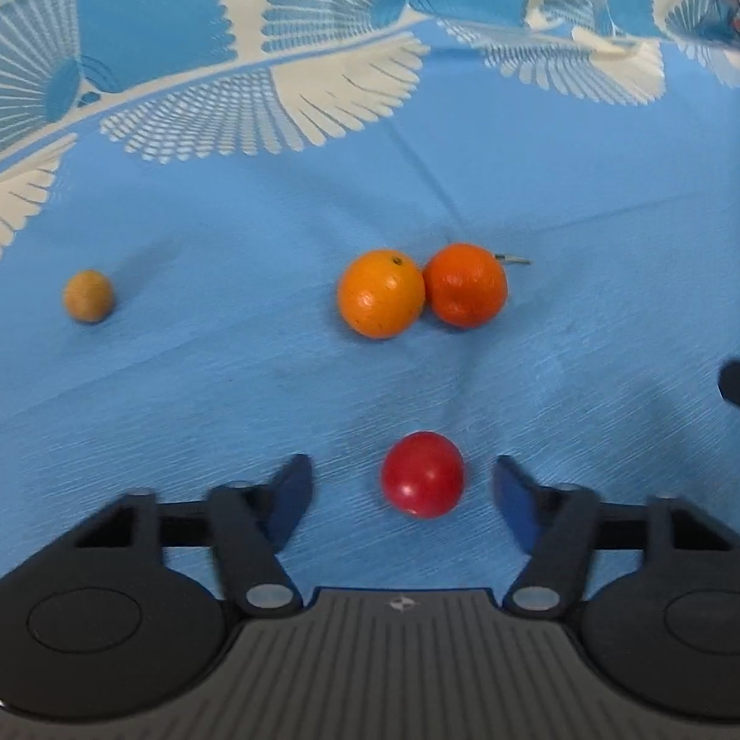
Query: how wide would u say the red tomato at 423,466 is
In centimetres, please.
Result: 2.9 centimeters
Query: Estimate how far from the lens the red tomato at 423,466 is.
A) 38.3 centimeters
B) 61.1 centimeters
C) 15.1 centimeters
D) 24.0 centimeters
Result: C)
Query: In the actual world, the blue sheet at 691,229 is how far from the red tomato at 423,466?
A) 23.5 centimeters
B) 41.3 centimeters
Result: A)
